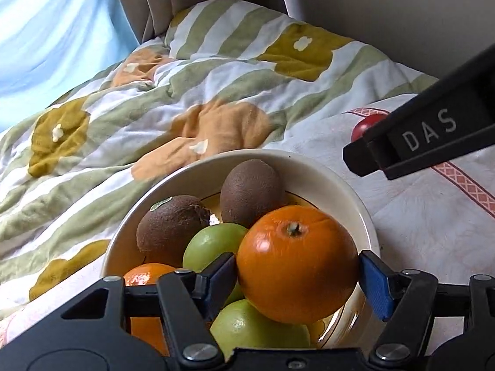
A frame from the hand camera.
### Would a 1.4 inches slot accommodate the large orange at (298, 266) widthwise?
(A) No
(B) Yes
(A) No

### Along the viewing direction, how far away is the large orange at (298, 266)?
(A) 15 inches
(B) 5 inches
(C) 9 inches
(B) 5 inches

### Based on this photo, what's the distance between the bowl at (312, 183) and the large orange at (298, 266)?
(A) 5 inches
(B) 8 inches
(A) 5 inches

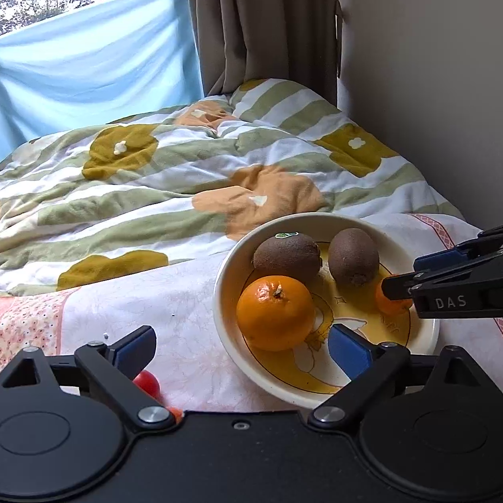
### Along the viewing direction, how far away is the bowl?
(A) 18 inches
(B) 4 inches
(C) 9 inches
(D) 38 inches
(C) 9 inches

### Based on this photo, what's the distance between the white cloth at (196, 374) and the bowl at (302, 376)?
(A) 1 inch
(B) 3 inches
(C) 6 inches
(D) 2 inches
(B) 3 inches

